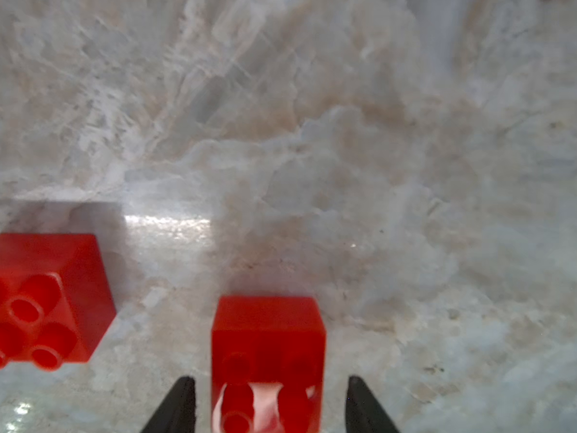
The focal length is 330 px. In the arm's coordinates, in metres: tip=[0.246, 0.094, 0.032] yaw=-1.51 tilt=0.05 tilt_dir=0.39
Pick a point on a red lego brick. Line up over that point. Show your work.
Red lego brick: at (33, 299)
Going straight down, the gripper lands at: (279, 394)
Gap right in the image: about -0.062 m
Gap up in the image: about 0.031 m
Image right, in the arm's axes = (cos(yaw), sin(yaw)) = (cos(-1.51), sin(-1.51)) = (0.061, -0.998)
Image up, in the arm's axes = (-sin(yaw), cos(yaw)) = (0.998, 0.061)
Move = gap right * image right + gap up * image up = -0.062 * (0.061, -0.998) + 0.031 * (0.998, 0.061) = (0.027, 0.064) m
New position = tip + move = (0.246, 0.094) + (0.027, 0.064) = (0.273, 0.158) m
Length of the move = sqrt(0.027^2 + 0.064^2) = 0.069 m
Lined up before the move (within 0.02 m)? 0.069 >= 0.02, so no
